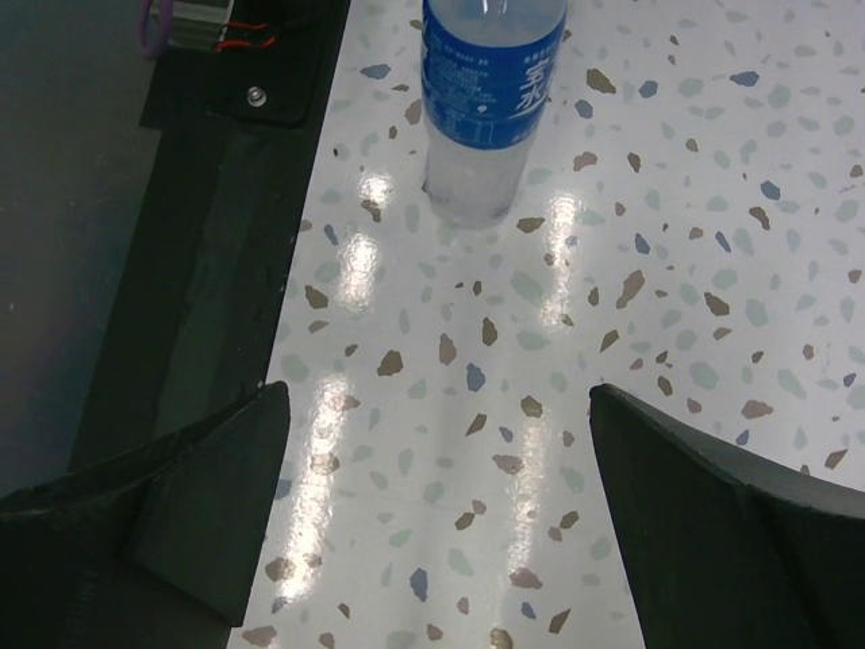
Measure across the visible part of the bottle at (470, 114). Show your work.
Actual size ≈ 5.9 cm
Opposite edges: (425, 114), (541, 114)
Size in pixels = 541 − 425 = 116 px
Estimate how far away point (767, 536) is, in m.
0.067
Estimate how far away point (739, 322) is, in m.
0.361
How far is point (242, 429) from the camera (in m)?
0.117
